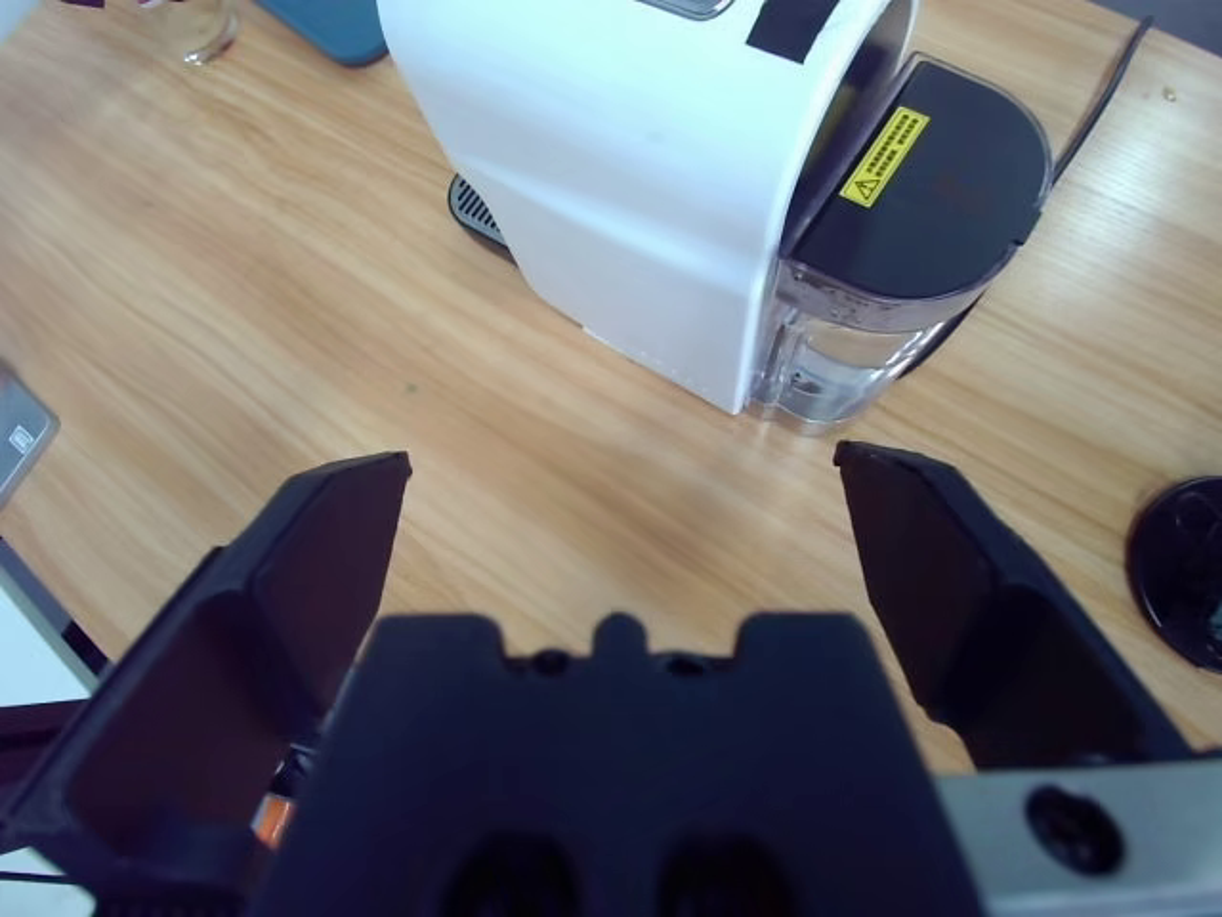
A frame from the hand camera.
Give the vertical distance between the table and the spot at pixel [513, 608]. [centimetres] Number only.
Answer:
0.0
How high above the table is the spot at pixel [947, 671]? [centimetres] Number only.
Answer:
26.4
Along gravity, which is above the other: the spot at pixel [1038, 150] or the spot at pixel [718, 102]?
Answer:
spot at pixel [718, 102]
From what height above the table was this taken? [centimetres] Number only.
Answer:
35.6
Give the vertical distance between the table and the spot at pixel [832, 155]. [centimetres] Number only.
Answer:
17.0
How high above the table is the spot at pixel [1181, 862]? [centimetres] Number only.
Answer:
30.4
